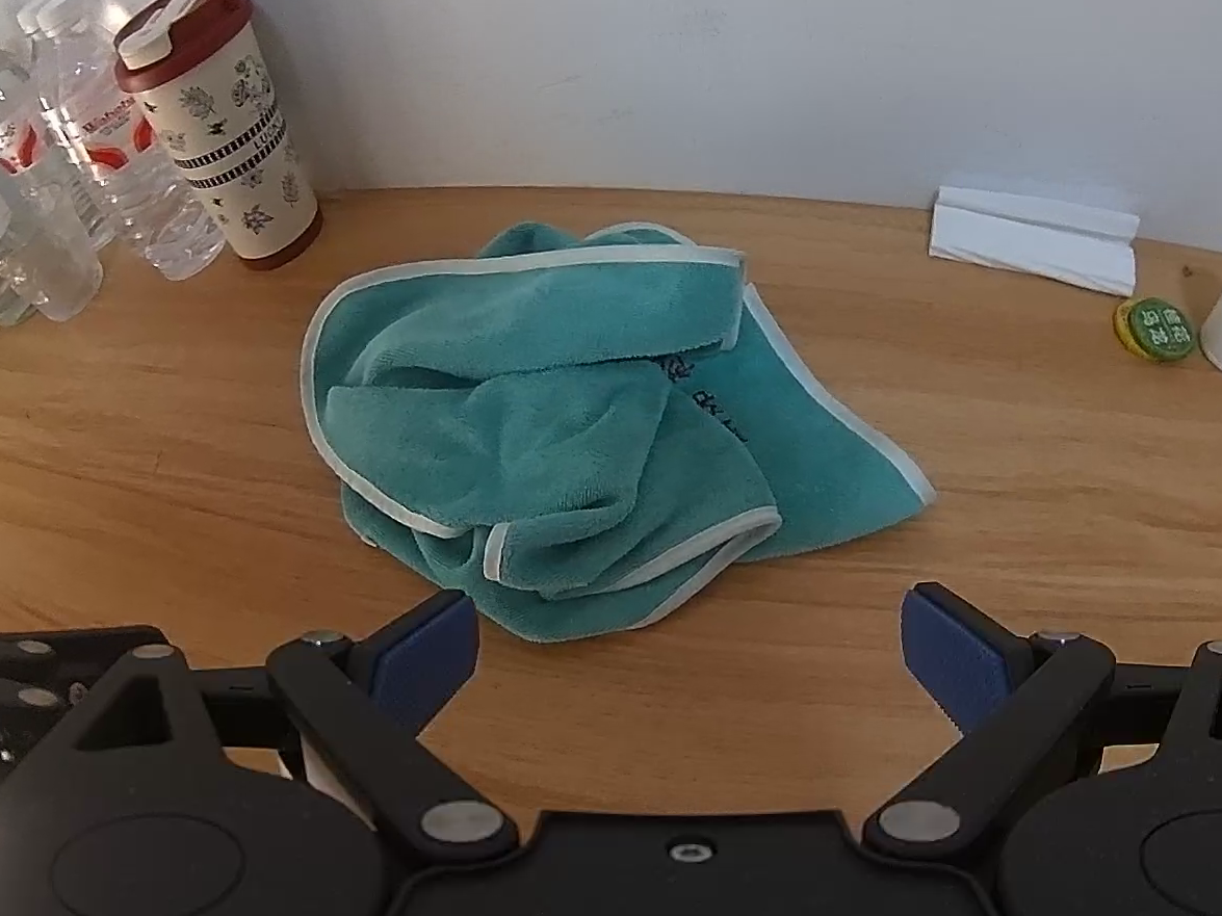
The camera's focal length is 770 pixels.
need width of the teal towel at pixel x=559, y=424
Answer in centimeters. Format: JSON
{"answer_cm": 23}

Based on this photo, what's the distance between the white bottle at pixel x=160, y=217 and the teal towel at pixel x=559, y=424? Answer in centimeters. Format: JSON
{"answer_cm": 36}

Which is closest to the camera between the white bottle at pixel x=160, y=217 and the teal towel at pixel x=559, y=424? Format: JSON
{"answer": "teal towel"}

